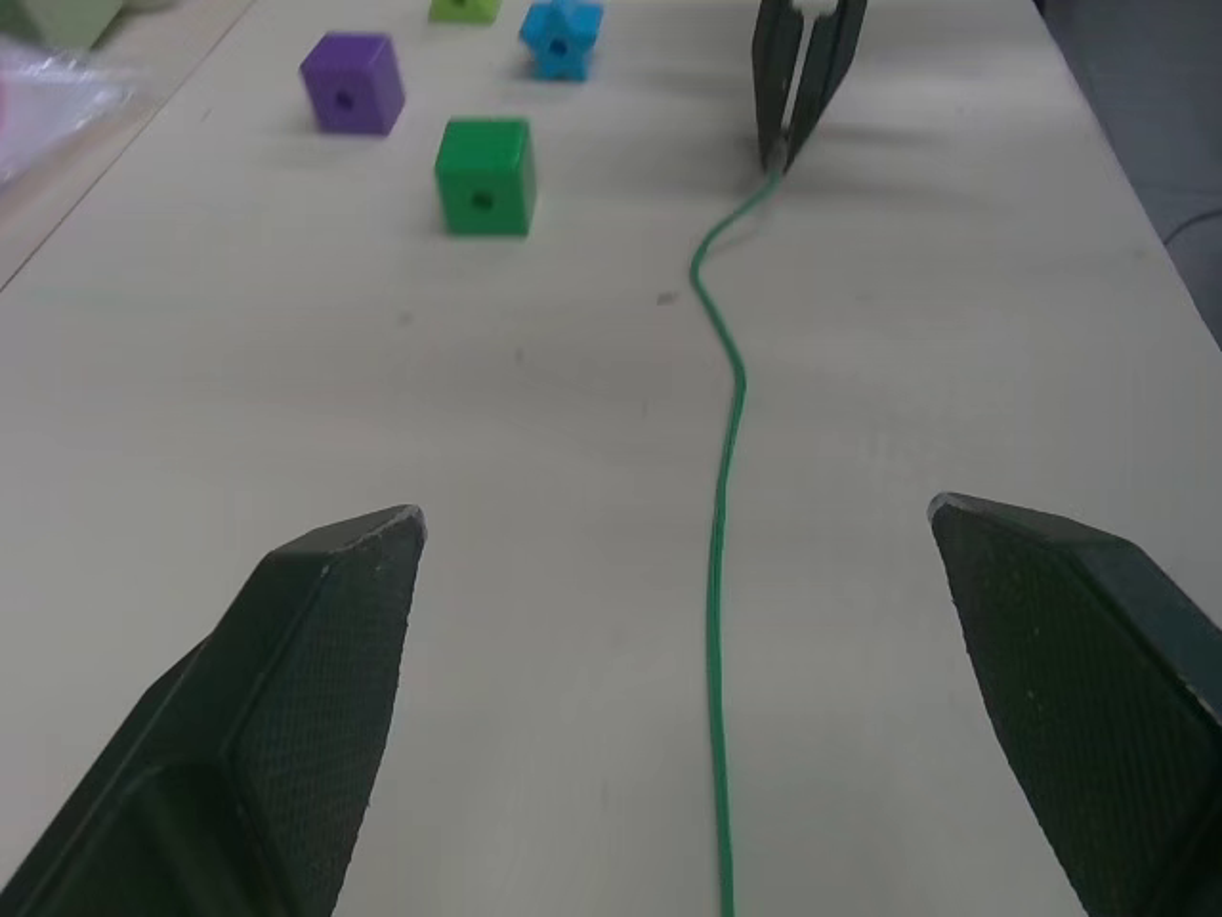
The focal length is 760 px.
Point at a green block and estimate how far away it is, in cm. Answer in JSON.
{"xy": [485, 161], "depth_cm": 24.3}
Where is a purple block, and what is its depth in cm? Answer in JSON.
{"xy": [350, 71], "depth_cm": 28.4}
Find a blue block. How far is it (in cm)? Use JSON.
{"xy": [558, 33], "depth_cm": 30.4}
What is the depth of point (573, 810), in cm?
14.9
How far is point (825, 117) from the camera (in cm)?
30.3
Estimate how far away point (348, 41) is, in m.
0.29
